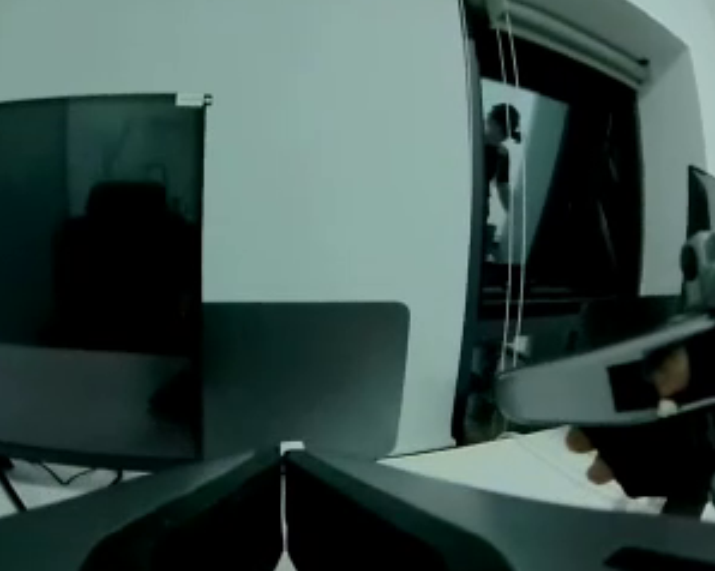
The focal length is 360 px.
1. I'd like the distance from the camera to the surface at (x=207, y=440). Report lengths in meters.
About 0.44 m
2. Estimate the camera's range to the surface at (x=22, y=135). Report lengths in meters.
About 0.21 m
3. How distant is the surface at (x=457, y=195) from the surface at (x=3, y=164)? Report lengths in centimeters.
About 76 cm
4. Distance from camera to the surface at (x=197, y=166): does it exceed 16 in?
No
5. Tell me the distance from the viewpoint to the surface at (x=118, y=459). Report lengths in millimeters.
About 296 mm
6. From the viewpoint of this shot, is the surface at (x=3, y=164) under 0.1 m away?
No
